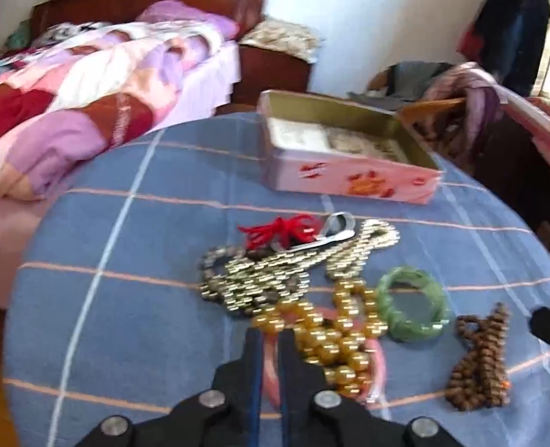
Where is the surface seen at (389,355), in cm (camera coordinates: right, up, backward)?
(7.6, -8.4, -18.3)

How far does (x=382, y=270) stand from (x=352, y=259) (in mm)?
30

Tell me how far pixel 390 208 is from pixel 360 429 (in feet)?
0.938

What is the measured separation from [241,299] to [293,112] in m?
0.295

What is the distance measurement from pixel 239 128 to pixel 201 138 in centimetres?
5.8

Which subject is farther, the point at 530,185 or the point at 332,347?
the point at 530,185

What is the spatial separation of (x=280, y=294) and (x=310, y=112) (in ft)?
0.948

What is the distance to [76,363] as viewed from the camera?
0.440ft

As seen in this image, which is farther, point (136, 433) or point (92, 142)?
point (92, 142)

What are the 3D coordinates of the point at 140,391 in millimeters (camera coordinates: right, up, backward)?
(-70, -85, -134)

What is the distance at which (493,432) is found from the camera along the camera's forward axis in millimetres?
135

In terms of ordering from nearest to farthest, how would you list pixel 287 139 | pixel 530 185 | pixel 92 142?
pixel 287 139 → pixel 92 142 → pixel 530 185

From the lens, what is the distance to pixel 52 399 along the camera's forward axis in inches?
4.47

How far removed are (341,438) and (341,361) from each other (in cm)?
11.0

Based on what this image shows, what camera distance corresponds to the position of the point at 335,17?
6.457 feet

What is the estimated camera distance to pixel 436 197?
354mm

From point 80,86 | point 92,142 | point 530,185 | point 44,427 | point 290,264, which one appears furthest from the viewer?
point 530,185

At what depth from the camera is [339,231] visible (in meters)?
0.255

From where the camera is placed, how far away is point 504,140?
1272 mm

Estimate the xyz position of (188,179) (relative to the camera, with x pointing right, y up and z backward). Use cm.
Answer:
(-8.1, 4.2, -28.7)

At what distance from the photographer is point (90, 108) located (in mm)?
520

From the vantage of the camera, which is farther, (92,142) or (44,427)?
(92,142)

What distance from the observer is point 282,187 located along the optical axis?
302 mm
